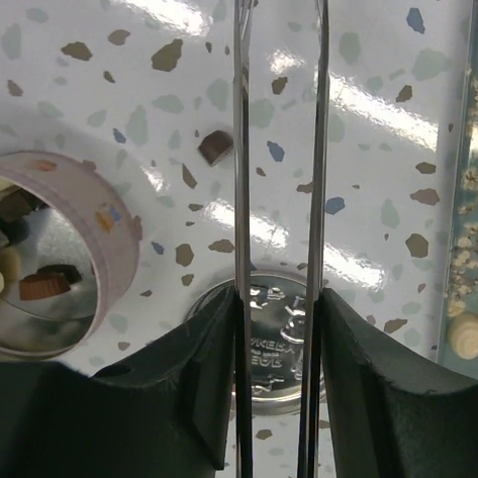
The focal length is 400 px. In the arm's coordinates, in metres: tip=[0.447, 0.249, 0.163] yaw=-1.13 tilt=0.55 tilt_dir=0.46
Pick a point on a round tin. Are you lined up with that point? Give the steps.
Round tin: at (277, 303)
Spot straight below the gripper: (282, 209)
Gap right in the picture ≈ -0.005 m
Gap up in the picture ≈ -0.077 m
Picture right, in the arm's axes = (cos(yaw), sin(yaw)) = (cos(-1.13), sin(-1.13)) = (0.427, -0.904)
Picture up, in the arm's axes = (-sin(yaw), cos(yaw)) = (0.904, 0.427)
Move = gap right × picture right + gap up × picture up = -0.005 × (0.427, -0.904) + (-0.077) × (0.904, 0.427) = (-0.072, -0.028) m
Goal = tip + move = (0.447, 0.249) + (-0.072, -0.028) = (0.375, 0.221) m
Distance to move = √((-0.072)² + (-0.028)²) = 0.077 m
Lined up (within 0.02 m)? 0.077 ≥ 0.02, so no
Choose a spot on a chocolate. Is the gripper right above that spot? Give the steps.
Chocolate: at (216, 144)
Spot straight below the gripper: (282, 209)
Gap right in the picture ≈ -0.044 m
Gap up in the picture ≈ 0.046 m
Picture right, in the arm's axes = (cos(yaw), sin(yaw)) = (cos(-1.13), sin(-1.13)) = (0.427, -0.904)
Picture up, in the arm's axes = (-sin(yaw), cos(yaw)) = (0.904, 0.427)
Move = gap right × picture right + gap up × picture up = -0.044 × (0.427, -0.904) + 0.046 × (0.904, 0.427) = (0.023, 0.059) m
Goal = tip + move = (0.447, 0.249) + (0.023, 0.059) = (0.470, 0.308) m
Distance to move = √(0.023² + 0.059²) = 0.063 m
Lined up (within 0.02 m)? 0.063 ≥ 0.02, so no
